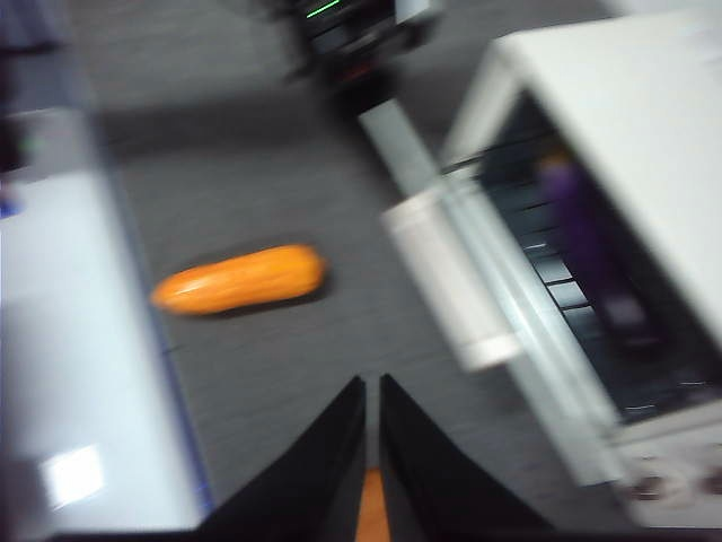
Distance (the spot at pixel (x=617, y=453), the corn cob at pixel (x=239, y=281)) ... 339 mm.
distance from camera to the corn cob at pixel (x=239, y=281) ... 426 mm.
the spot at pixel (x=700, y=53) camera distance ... 423 mm.
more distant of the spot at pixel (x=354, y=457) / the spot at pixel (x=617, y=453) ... The spot at pixel (x=617, y=453).
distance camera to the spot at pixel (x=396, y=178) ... 551 mm.
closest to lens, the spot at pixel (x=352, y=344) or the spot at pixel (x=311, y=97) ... The spot at pixel (x=352, y=344).
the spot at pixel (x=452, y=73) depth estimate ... 643 mm.
